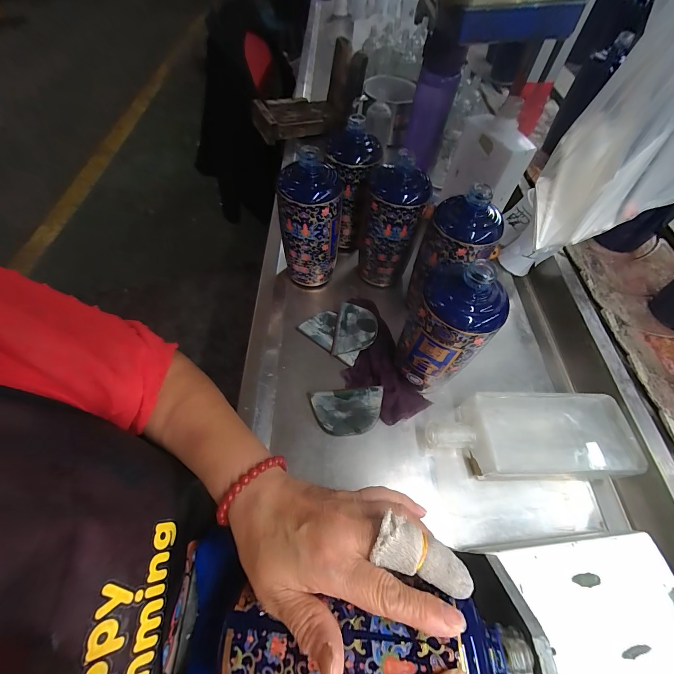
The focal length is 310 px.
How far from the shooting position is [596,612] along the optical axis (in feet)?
0.86

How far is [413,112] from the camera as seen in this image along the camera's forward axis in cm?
66.2

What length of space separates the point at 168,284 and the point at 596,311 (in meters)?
1.41

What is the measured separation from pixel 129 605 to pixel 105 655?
23 mm

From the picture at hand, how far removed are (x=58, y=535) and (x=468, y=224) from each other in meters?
0.42

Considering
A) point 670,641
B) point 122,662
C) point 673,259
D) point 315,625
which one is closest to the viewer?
point 315,625

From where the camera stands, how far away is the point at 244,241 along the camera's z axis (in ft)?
5.40

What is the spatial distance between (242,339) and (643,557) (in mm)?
1079

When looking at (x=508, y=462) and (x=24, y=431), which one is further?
(x=508, y=462)

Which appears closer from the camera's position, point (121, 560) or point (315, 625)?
point (315, 625)

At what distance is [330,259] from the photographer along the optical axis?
1.488 ft

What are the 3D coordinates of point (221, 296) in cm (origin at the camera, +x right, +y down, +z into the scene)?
(-47.5, -16.6, 127.3)

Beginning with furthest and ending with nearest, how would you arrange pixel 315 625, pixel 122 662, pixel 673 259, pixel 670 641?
pixel 673 259, pixel 670 641, pixel 122 662, pixel 315 625

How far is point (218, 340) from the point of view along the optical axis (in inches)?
45.91

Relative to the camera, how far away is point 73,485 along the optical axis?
18.8cm

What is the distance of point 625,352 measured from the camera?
419 mm

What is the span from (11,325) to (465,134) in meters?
0.57

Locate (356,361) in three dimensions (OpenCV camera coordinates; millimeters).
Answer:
(27, 34, 423)

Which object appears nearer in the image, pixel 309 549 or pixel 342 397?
pixel 309 549

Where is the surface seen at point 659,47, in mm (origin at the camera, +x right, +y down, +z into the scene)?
(245, -219, 236)

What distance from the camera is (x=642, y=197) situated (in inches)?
13.43

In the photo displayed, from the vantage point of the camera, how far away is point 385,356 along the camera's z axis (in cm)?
41.2

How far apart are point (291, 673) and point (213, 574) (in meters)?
0.12
